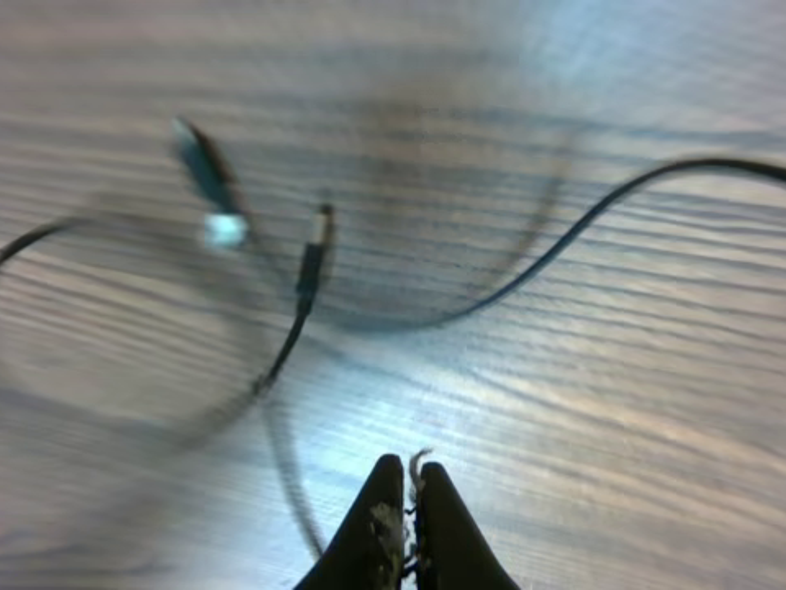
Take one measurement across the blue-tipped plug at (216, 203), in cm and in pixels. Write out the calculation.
Physical size ≈ 4.6 cm
Opposite edges: (193, 125), (230, 247)
Size in pixels = √((230 - 193)² + (247 - 125)²) = 127 px
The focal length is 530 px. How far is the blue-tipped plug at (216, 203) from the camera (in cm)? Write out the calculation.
Depth = focal length · physical size / size in pixels = 530 · 4.6 / 127 = 19.2 cm
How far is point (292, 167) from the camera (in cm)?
19.5
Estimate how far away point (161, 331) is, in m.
0.224
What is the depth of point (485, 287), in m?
0.209
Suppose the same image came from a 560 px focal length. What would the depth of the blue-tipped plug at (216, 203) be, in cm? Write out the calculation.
Depth = focal length · physical size / size in pixels = 560 · 4.6 / 127 = 20.3 cm
